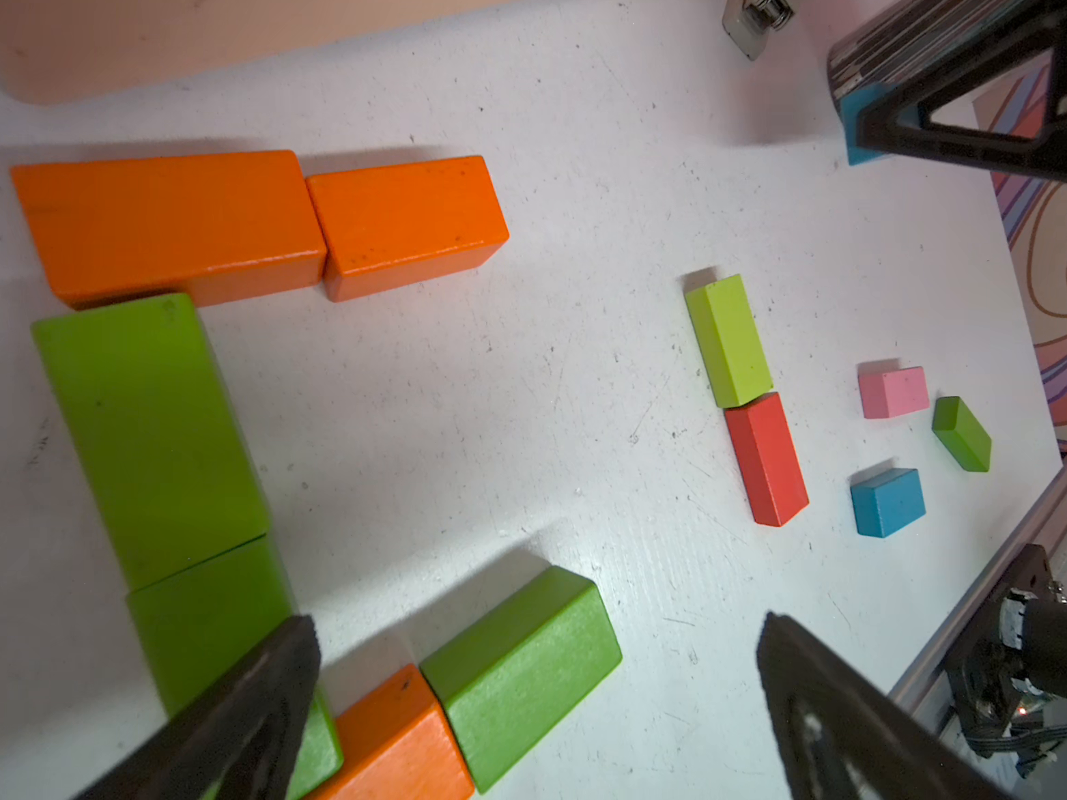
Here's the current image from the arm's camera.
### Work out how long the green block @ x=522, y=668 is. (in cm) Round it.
It comes to about 6 cm.

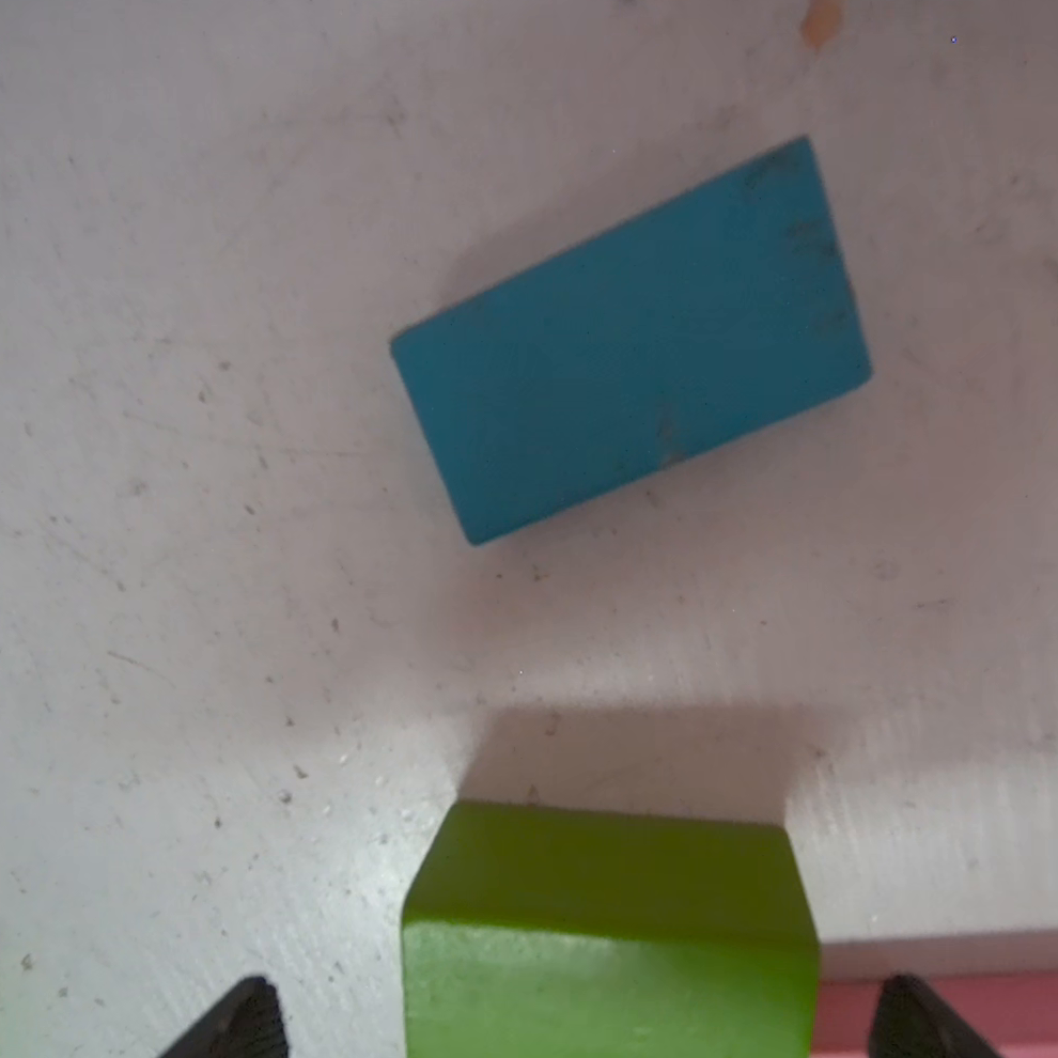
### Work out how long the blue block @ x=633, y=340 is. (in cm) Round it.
It comes to about 6 cm.

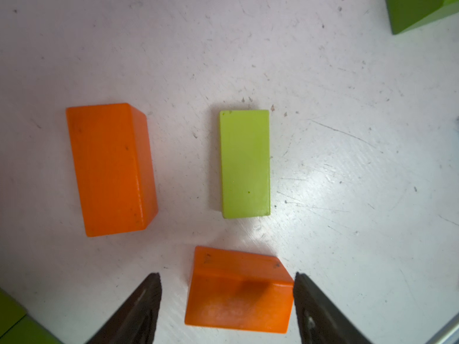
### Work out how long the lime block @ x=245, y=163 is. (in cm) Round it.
It comes to about 6 cm.

